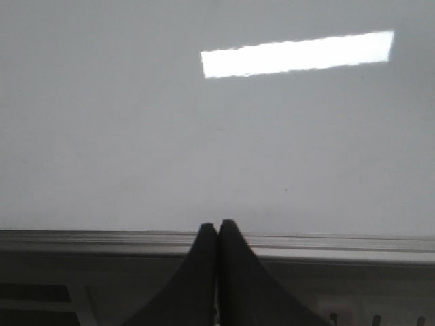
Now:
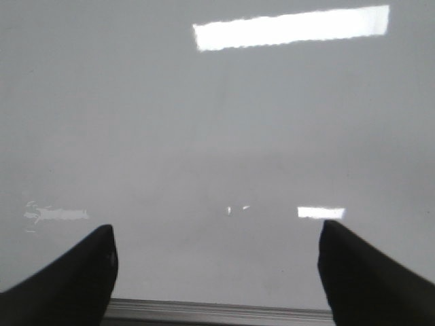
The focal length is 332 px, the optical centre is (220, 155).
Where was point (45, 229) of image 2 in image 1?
[9, 151]
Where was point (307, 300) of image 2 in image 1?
[316, 225]
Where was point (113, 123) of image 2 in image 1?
[94, 35]
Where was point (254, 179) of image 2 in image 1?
[252, 86]
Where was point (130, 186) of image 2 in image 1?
[109, 100]
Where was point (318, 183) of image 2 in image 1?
[327, 86]
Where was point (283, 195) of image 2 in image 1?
[285, 103]
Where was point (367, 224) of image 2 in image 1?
[388, 130]
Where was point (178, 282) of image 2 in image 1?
[159, 207]
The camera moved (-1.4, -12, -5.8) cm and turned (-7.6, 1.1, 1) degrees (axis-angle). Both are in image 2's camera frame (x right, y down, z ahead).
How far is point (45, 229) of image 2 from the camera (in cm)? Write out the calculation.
Same point in image 1: (9, 151)
Lens distortion: small
Without the rotation = (9, 151) rotated by (7.6, -1.1, -1) degrees = (-3, 110)
Shift in y = 110 − 229 = -119 px
Pixels from centre = 110 − 155 = -45 px
Depth = (focal length × move down − pixels from centre × move ahead) ÷ shift = (332 × (-12) − (-45) × (-5.8)) ÷ (-119) = (-3984 − 261) ÷ (-119) = -4245 ÷ (-119) = 35.7 cm
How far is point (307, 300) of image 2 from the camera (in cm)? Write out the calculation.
Same point in image 1: (316, 225)
Lens distortion: small
Without the rotation = (316, 225) rotated by (7.6, -1.1, -1) degrees = (308, 178)
Shift in y = 178 − 300 = -122 px
Pixels from centre = 178 − 155 = 23 px
Depth = (focal length × move down − pixels from centre × move ahead) ÷ shift = (332 × (-12) − 23 × (-5.8)) ÷ (-122) = (-3984 − (-133.4)) ÷ (-122) = -3850.6 ÷ (-122) = 31.6 cm
